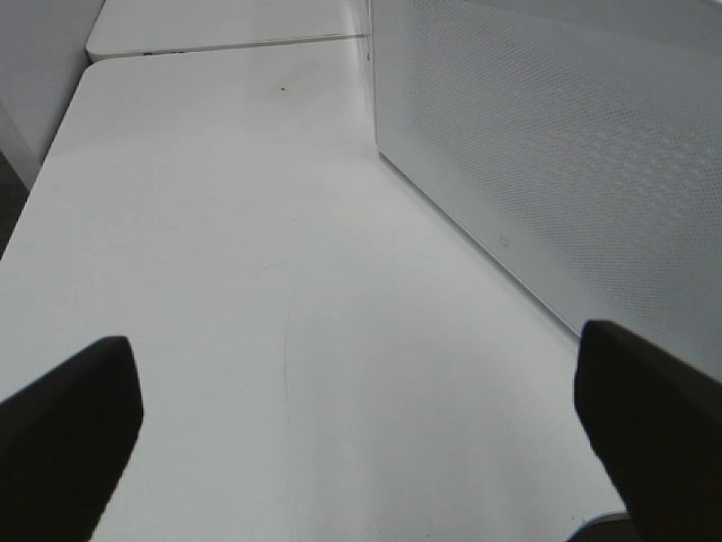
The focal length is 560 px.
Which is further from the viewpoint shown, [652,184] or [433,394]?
[433,394]

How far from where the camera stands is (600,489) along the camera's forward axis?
0.337m

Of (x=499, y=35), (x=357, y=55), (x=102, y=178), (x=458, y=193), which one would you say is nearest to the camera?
(x=499, y=35)

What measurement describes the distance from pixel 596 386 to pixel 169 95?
621mm

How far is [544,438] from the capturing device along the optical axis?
0.359 meters

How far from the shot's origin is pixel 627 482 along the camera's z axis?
10.4 cm

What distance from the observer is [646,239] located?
30.5cm

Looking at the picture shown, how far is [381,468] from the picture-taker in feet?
1.156

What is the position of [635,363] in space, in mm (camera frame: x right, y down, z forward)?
(49, 21, 99)

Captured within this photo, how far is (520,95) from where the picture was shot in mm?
342

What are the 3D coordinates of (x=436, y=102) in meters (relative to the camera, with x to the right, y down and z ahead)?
(0.058, -0.110, 0.424)

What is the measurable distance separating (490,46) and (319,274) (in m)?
0.215

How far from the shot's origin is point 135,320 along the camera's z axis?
17.21 inches

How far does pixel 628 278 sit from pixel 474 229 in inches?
5.93

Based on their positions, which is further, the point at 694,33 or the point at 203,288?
the point at 203,288

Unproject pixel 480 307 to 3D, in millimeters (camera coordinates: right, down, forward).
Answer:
(93, 47, 426)

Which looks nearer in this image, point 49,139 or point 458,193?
point 458,193

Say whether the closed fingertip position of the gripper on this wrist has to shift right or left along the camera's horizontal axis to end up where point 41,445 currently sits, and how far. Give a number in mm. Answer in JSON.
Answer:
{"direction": "left", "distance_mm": 49}

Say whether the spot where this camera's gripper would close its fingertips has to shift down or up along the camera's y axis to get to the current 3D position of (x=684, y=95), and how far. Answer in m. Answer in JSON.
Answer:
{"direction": "up", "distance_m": 0.099}

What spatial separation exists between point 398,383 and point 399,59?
0.249 meters

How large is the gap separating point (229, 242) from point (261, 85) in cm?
24.0

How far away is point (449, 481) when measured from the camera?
344 millimetres

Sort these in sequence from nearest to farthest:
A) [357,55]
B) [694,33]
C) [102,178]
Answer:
[694,33] < [102,178] < [357,55]

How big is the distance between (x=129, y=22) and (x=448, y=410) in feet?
2.204

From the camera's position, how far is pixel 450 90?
0.401 meters

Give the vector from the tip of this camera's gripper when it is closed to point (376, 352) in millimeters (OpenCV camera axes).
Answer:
(13, 46, 285)

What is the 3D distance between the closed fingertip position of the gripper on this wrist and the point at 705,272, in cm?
23.7
